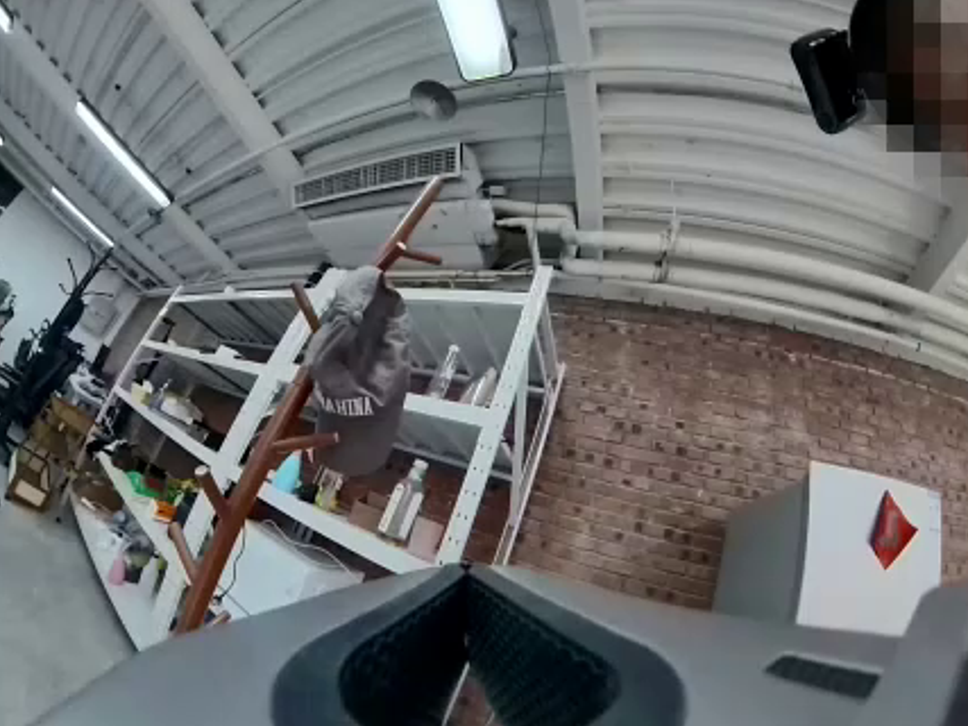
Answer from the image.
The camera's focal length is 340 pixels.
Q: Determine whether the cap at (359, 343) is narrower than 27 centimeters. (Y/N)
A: Y.
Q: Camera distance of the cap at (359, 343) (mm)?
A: 393 millimeters.
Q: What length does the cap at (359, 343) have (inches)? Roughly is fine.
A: 11 inches.
